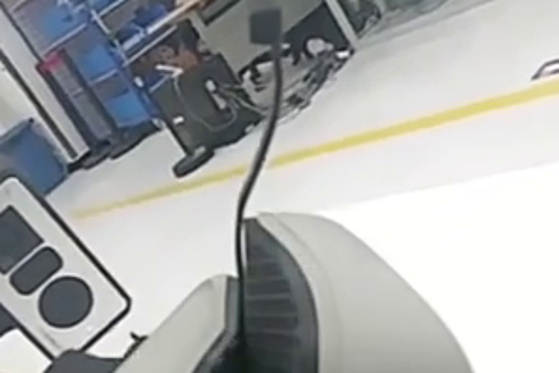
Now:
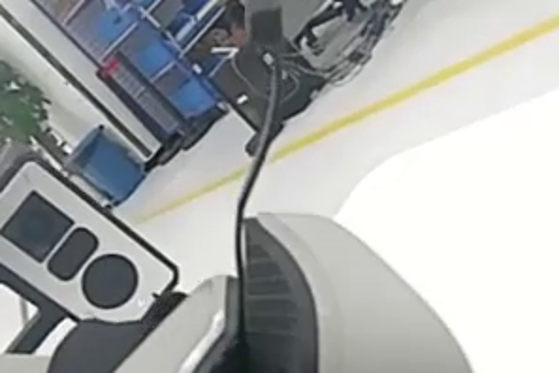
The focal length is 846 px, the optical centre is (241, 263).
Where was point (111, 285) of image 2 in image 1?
[66, 304]
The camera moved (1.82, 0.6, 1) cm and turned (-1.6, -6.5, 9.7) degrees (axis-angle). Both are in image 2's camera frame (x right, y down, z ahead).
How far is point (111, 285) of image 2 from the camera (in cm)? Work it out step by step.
In image 1: (66, 304)
Lens distortion: small
Corrected for the turn = (66, 304) rotated by (1.6, 6.5, -9.7) degrees = (171, 300)
Shift in x = 171 - 111 = 60 px
Pixels from centre = 171 - 241 = -70 px
Depth = (focal length * move right - pixels from centre * move ahead) / shift = (846 * 1.82 - (-70) * 1) / 60 = (1539.72 - (-70)) / 60 = 1609.72 / 60 = 26.8 cm
